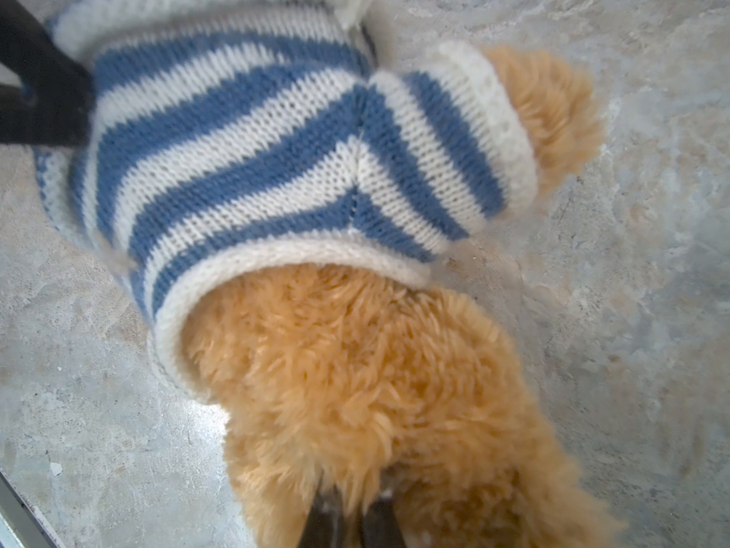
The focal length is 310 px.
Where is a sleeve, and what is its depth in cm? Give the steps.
Location: (445, 136)
Endpoints: (399, 75), (478, 230)
Apparent span = √((478 - 399)² + (230 - 75)²) = 174 px
True span ≈ 4.2 cm
Distance = focal length · true span / apparent span = 310 · 4.2 / 174 = 7.5 cm
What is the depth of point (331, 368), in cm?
8.2
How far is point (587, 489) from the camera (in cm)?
15.6
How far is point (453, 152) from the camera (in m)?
0.074
